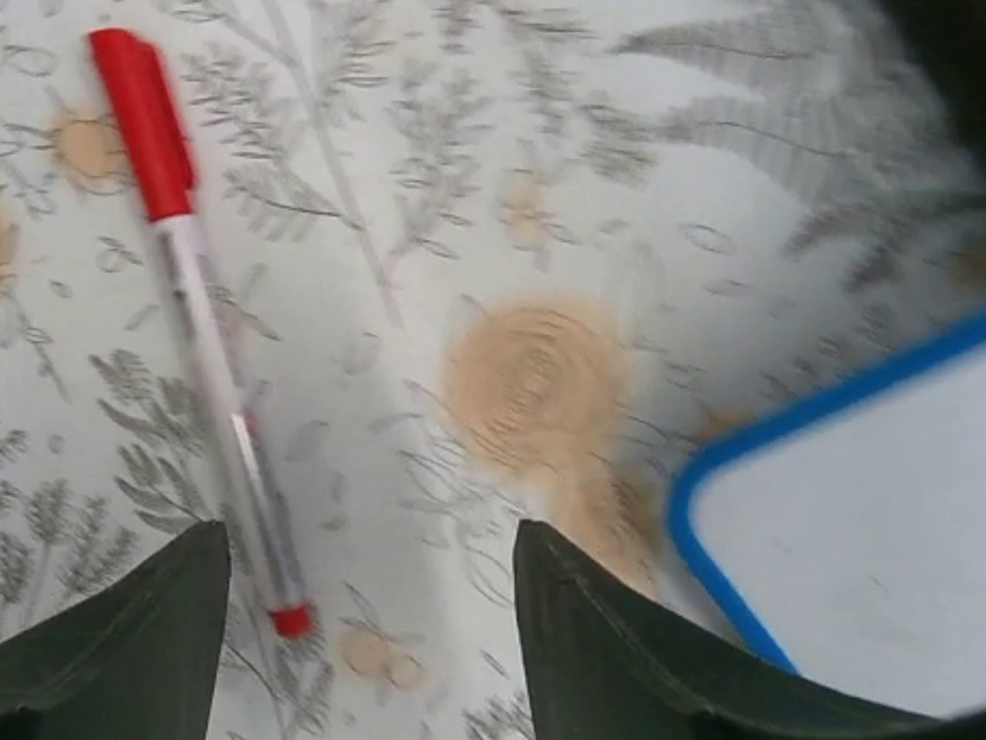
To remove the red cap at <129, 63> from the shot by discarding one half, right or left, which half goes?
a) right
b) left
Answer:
b
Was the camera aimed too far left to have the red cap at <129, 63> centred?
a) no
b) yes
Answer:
a
